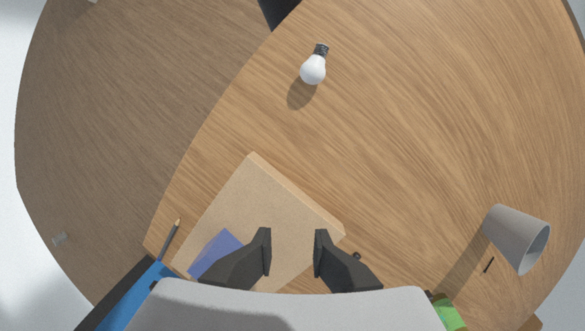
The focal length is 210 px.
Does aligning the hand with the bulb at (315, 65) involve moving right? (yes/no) Yes
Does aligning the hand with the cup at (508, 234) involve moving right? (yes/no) Yes
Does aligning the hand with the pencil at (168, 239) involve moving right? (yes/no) No
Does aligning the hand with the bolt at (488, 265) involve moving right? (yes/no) Yes
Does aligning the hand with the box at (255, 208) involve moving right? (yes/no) No
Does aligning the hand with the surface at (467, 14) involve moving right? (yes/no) Yes
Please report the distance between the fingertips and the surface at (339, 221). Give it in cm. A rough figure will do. 13
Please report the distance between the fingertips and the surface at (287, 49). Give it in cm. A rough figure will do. 18
